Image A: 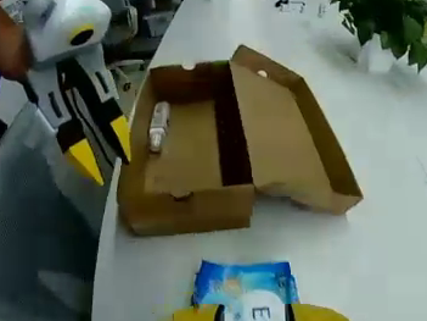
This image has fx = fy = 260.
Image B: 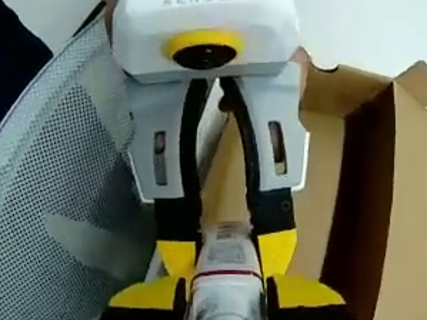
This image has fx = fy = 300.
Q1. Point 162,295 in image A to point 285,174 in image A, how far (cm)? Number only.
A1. 21.6

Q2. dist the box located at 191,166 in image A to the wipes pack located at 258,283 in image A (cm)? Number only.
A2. 21.9

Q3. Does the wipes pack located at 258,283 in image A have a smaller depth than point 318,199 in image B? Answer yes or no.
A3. yes

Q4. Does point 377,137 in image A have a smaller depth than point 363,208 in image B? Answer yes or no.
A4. no

